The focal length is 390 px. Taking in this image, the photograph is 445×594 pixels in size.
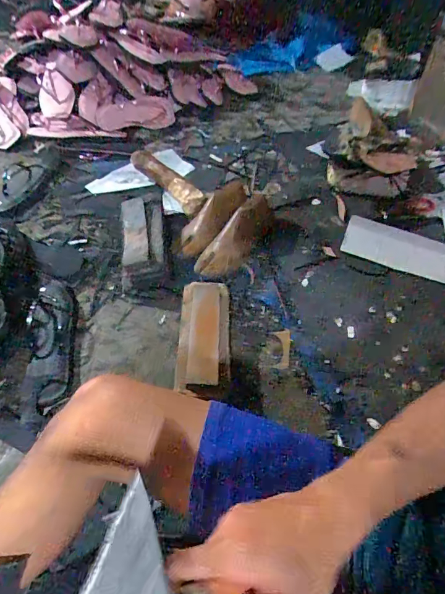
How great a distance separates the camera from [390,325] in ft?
2.346

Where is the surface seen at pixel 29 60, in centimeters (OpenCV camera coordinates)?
(-51.3, -62.9, 103.8)

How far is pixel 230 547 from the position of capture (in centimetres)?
26.8

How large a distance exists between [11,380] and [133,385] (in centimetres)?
31.4

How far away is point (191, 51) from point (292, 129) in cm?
36.2

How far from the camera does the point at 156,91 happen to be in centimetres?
110.0

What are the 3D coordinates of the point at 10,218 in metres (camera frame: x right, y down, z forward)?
(-0.479, -0.176, 0.878)

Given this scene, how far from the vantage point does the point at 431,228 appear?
84.2 centimetres

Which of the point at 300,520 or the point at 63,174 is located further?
the point at 63,174

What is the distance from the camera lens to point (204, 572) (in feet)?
0.846

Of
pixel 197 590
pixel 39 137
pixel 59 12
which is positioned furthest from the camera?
pixel 59 12

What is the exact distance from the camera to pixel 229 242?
32.54 inches

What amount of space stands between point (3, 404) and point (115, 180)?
0.590m

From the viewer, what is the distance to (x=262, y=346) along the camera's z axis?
71.2cm

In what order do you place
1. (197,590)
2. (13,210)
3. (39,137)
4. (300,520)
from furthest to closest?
1. (39,137)
2. (13,210)
3. (300,520)
4. (197,590)

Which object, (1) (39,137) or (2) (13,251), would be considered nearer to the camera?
(2) (13,251)

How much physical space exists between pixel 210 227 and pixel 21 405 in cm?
49.3

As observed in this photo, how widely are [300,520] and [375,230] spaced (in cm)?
73.0

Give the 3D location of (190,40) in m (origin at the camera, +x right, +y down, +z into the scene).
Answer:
(-0.084, -0.664, 1.009)

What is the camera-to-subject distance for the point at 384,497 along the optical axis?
0.291 metres

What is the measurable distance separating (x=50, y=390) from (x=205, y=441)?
333 mm

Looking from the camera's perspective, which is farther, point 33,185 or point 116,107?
point 116,107

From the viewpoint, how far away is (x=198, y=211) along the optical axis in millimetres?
899
